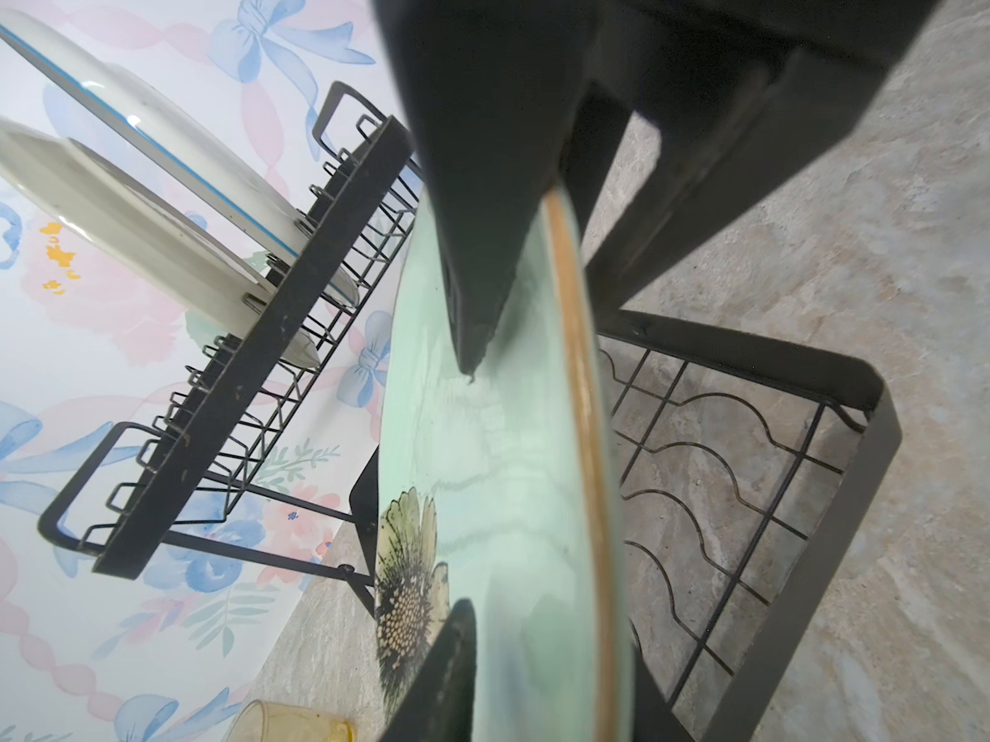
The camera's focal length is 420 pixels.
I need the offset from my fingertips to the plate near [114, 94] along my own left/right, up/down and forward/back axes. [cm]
left 17.1 centimeters, then up 11.0 centimeters, then forward 14.5 centimeters
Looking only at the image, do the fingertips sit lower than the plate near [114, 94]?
yes
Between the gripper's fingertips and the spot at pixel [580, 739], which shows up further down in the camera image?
the spot at pixel [580, 739]
